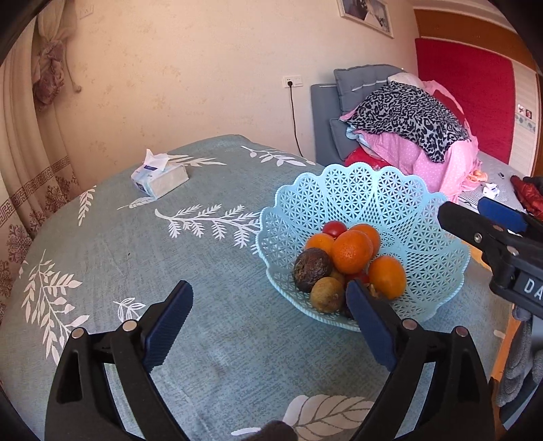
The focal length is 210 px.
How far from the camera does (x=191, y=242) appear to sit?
0.27m

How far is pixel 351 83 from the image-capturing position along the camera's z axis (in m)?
1.22

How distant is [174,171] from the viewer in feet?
1.29

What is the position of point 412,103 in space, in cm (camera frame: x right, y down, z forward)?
(95.0, -79.7, 96.8)

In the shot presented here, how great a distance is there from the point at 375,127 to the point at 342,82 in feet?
1.42

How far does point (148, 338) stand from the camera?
0.06 metres

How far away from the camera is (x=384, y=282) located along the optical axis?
0.501 ft

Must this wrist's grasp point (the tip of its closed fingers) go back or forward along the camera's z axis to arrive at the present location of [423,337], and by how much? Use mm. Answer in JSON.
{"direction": "back", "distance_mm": 75}

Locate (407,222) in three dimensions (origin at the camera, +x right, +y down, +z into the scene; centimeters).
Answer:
(17.0, -0.2, 21.7)

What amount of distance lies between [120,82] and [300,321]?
130.8 centimetres

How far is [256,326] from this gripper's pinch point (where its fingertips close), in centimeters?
6.9

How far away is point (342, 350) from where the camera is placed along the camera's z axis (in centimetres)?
13.9

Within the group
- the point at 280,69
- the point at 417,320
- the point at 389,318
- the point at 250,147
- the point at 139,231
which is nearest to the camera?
the point at 389,318

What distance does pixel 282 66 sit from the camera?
116.1 cm

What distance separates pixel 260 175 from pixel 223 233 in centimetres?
16.3

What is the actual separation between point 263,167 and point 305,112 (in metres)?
1.30

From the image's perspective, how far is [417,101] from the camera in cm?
95.5

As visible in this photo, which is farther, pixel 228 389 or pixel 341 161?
pixel 341 161

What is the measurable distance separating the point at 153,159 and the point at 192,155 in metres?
0.15

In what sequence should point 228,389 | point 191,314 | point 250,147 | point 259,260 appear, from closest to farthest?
point 228,389 → point 191,314 → point 259,260 → point 250,147

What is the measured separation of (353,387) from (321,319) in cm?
6.8

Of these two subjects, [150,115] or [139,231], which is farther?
[150,115]

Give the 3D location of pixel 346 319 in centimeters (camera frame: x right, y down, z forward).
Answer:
(5.6, 7.0, 13.5)

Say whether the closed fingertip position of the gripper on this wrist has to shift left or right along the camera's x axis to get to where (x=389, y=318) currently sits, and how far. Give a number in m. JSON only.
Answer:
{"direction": "right", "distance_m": 0.051}

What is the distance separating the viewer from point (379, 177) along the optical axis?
0.24m

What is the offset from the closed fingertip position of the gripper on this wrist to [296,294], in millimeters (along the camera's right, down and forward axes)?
(21, 20, 26)

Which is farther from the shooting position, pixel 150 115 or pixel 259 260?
pixel 150 115
